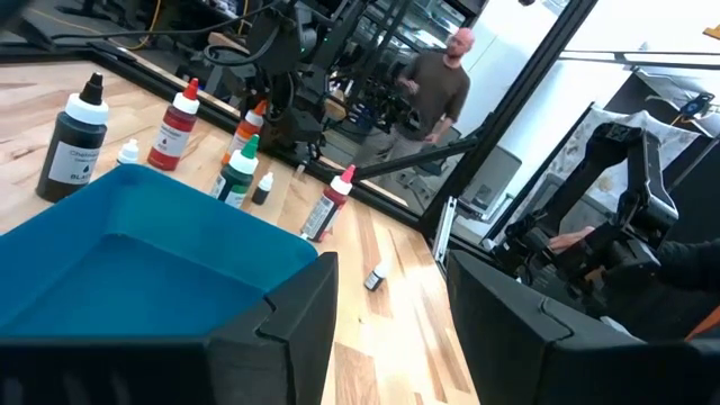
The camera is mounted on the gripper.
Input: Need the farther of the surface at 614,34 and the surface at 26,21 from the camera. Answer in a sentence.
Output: I think the surface at 614,34.
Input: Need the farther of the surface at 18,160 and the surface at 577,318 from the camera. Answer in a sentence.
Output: I think the surface at 18,160.
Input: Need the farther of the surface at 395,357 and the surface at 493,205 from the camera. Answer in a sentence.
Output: I think the surface at 493,205.
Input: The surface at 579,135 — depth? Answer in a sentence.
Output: The camera is 283.5 cm from the surface at 579,135.
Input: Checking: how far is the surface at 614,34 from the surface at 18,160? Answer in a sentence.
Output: I'd say 392.8 cm.
